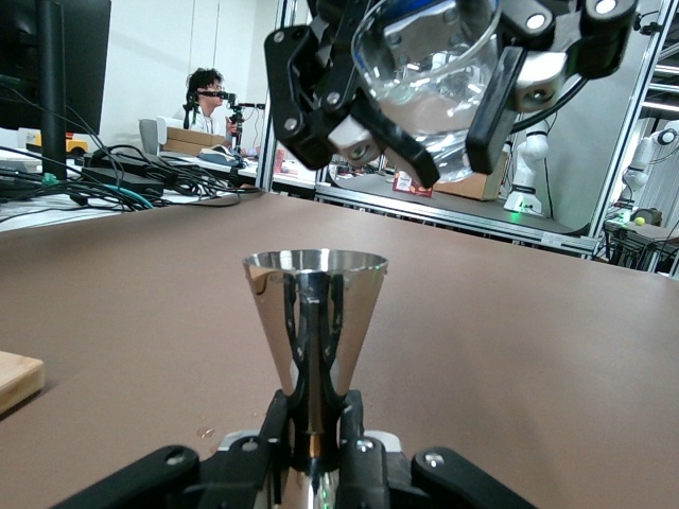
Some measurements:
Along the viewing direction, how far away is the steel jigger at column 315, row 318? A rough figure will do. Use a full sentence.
In this image, the depth of the steel jigger at column 315, row 318 is roughly 11 centimeters.
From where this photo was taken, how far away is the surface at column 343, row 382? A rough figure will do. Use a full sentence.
Along the camera's viewing axis, the surface at column 343, row 382 is 13 centimeters out.
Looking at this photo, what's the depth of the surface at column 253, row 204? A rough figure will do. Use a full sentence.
The surface at column 253, row 204 sits 104 centimeters from the camera.
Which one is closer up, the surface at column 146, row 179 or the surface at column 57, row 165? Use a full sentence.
Between the surface at column 146, row 179 and the surface at column 57, row 165, the one that comes first in depth is the surface at column 57, row 165.
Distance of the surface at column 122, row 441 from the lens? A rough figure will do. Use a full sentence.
Along the camera's viewing axis, the surface at column 122, row 441 is 22 centimeters out.
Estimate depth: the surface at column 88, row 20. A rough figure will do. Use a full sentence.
The depth of the surface at column 88, row 20 is 91 centimeters.
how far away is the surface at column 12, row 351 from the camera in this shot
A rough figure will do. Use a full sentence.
The surface at column 12, row 351 appears at a camera distance of 28 centimeters.
